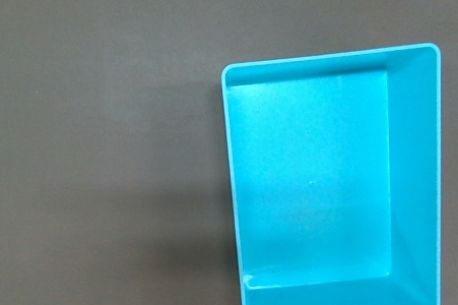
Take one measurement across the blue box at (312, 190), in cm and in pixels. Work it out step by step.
True span ≈ 25.3 cm
Opposite edges: (233, 198), (441, 178)
Apparent span = √((441 − 233)² + (198 − 178)²) = 209 px
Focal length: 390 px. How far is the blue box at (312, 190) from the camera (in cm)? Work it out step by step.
Distance from the camera = focal length × true span / apparent span = 390 × 25.3 / 209 = 47.2 cm
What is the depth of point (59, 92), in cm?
53.3
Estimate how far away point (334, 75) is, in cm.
52.5
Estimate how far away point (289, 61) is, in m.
0.433
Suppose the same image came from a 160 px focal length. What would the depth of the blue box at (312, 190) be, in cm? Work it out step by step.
Distance from the camera = focal length × true span / apparent span = 160 × 25.3 / 209 = 19.4 cm
